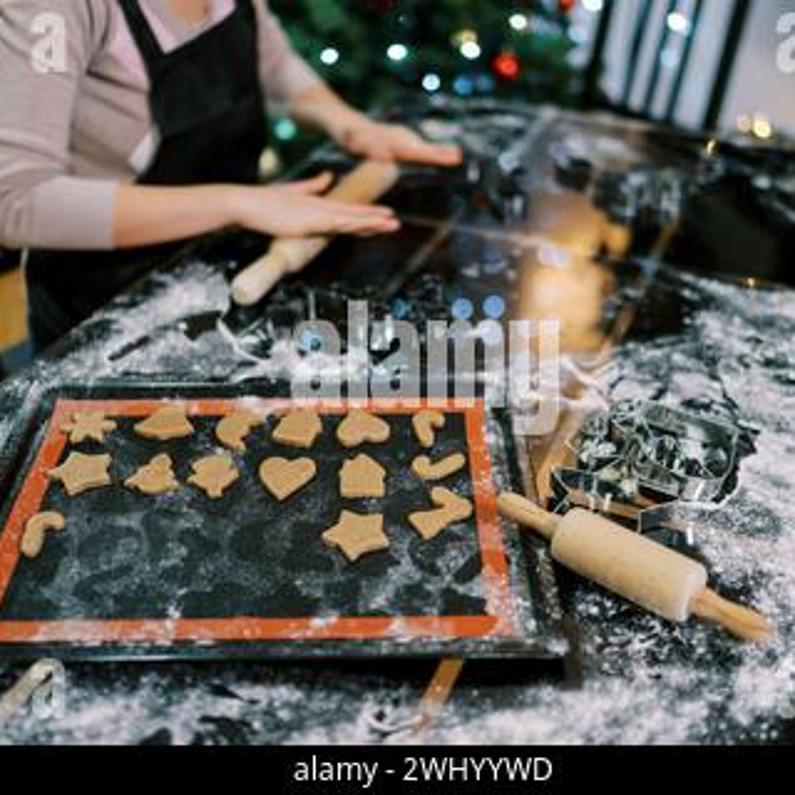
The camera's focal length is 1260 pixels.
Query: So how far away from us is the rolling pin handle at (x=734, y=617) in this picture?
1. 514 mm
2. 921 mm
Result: 2
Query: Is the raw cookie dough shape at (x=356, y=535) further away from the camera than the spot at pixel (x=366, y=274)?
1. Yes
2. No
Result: 2
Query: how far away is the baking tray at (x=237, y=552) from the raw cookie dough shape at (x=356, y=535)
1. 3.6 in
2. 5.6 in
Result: 1
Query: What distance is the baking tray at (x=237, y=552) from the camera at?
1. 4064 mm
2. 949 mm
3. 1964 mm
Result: 2
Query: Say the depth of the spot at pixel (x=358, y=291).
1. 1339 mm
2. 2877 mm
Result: 1
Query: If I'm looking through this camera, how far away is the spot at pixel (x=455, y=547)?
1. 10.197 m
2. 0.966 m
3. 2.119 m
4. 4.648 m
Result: 2
